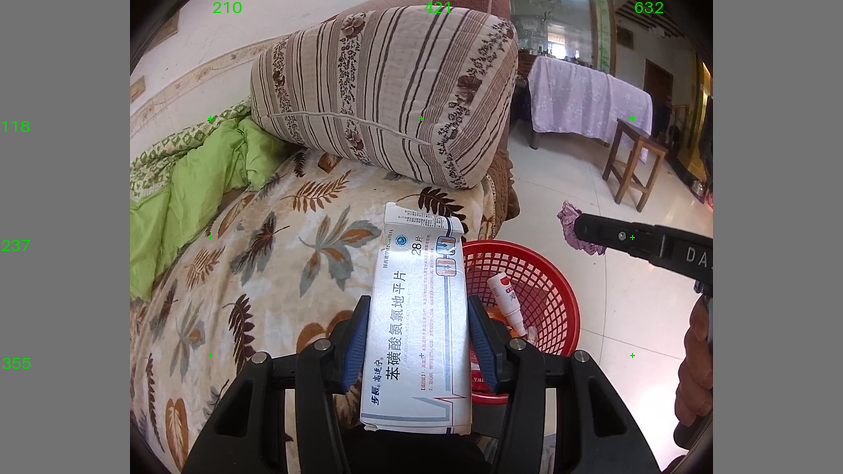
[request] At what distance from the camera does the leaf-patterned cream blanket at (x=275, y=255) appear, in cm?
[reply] Maybe 32.8 centimeters.
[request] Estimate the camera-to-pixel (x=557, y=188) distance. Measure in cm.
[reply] Roughly 109.7 centimeters from the viewpoint.
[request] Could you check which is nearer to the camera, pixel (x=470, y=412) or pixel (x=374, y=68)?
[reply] The nearer one is pixel (x=470, y=412).
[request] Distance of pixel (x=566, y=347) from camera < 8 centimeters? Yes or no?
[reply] no
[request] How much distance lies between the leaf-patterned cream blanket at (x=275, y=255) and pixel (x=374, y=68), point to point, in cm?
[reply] roughly 36.2 centimeters
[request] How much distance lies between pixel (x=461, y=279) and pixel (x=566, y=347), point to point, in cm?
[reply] I'd say 17.9 centimeters.
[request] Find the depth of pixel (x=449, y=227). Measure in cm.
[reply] The depth is 13.1 centimeters.
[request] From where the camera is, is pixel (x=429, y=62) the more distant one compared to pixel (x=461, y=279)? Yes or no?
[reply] yes
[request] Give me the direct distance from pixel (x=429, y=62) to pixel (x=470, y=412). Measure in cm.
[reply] That's roughly 37.5 centimeters.
